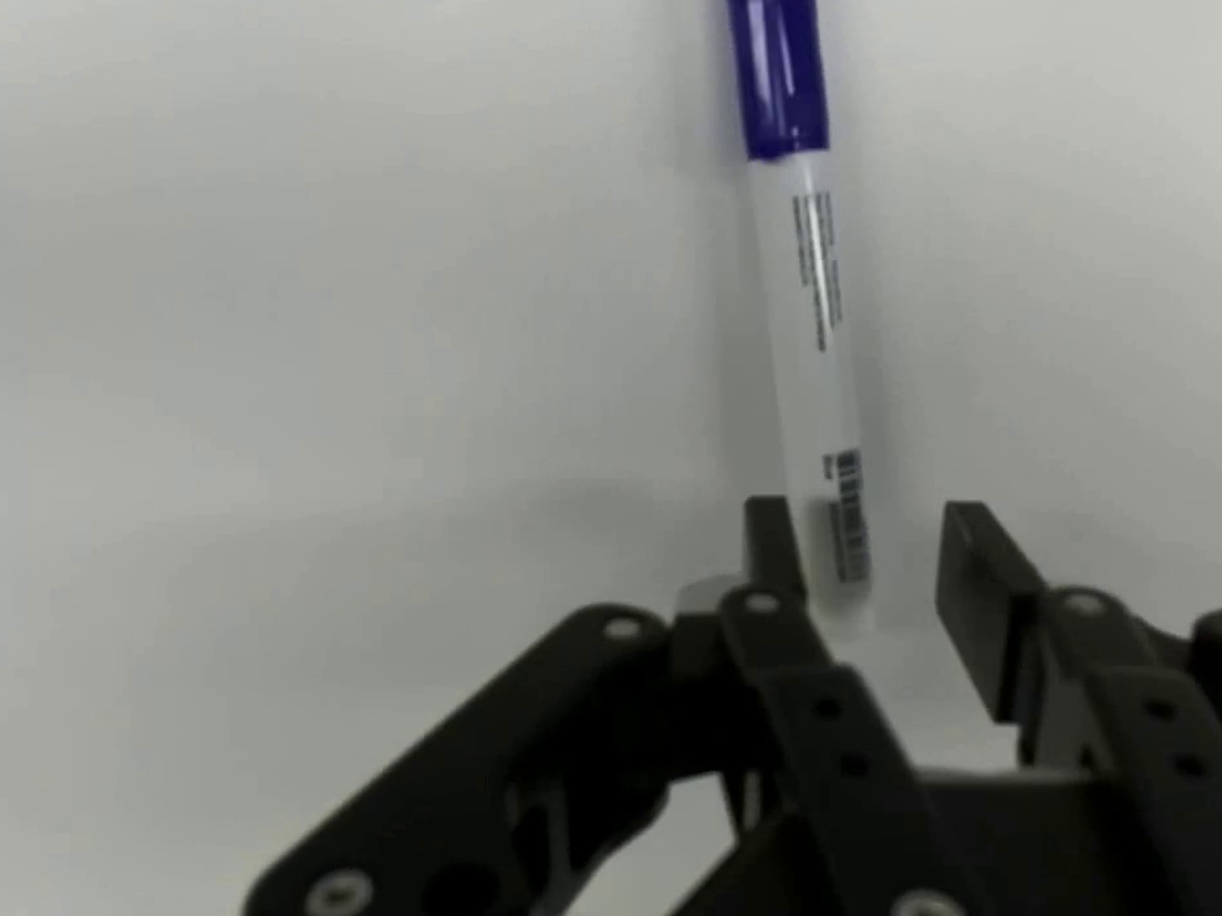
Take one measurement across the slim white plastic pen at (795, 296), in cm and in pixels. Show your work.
Actual size ≈ 1.4 cm
Edge pixels: (765, 300), (840, 291)
Size in pixels = √((840 - 765)² + (300 - 291)²) = 76 px
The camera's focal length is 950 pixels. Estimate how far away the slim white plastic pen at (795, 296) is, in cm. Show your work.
Depth = focal length · actual size / size in pixels = 950 · 1.4 / 76 = 17.5 cm
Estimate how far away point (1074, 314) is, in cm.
19.5
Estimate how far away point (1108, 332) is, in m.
0.196
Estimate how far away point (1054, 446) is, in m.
0.202
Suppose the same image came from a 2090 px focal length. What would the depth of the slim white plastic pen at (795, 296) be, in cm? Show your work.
Depth = focal length · actual size / size in pixels = 2090 · 1.4 / 76 = 38.5 cm
